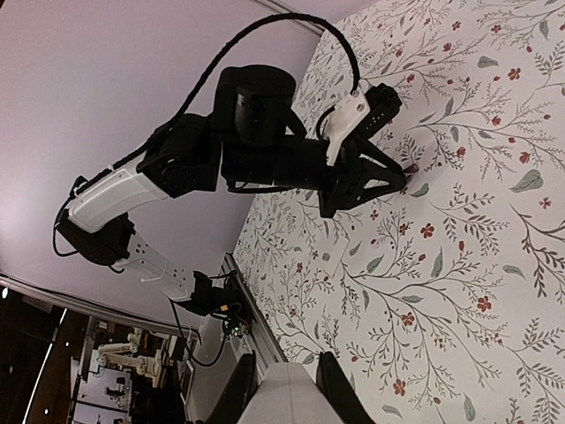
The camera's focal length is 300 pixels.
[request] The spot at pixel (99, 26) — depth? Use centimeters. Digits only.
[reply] 58.9
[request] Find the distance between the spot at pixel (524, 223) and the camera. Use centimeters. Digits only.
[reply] 20.0
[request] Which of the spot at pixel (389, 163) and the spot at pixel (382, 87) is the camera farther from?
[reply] spot at pixel (389, 163)
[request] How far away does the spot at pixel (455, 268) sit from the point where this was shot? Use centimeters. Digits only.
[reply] 25.5
